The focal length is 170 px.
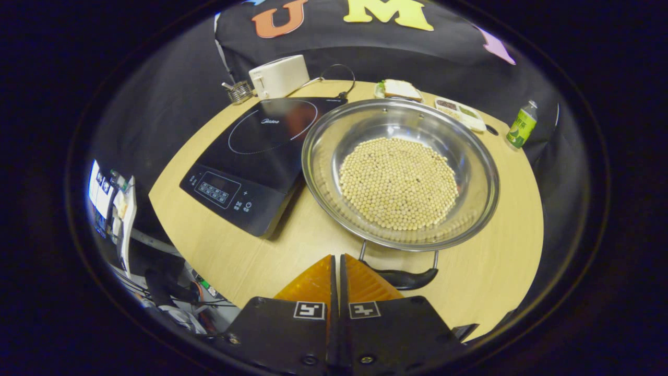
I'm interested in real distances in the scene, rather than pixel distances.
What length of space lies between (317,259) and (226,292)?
0.17 meters

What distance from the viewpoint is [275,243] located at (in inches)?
8.76

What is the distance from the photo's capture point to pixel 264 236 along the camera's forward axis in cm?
18.0

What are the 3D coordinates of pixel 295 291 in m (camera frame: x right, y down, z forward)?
(-0.024, 0.069, 0.084)

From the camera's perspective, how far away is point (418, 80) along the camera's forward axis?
0.49 meters

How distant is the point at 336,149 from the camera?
0.26 metres

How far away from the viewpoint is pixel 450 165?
0.800ft

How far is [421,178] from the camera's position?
241 mm

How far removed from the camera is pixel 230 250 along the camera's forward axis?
8.38 inches

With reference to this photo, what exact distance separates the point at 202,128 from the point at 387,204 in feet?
2.21

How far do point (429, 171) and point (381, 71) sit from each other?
0.60 metres

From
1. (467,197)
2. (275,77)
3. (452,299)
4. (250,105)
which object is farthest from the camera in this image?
(250,105)

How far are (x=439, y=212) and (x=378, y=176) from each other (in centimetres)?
11.1

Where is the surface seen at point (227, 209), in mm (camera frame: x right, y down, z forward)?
(-146, 26, 194)

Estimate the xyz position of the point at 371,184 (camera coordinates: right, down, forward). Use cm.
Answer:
(5.3, -1.3, 24.2)

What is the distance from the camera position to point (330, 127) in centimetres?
25.0

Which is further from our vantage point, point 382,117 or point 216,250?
point 382,117

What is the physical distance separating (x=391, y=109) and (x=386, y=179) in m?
0.16

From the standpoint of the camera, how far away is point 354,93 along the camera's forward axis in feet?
1.51

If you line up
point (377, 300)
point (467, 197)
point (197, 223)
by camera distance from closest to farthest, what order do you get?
point (377, 300) → point (467, 197) → point (197, 223)

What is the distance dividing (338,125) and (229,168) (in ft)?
0.65

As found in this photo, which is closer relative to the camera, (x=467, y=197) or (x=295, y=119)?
(x=467, y=197)
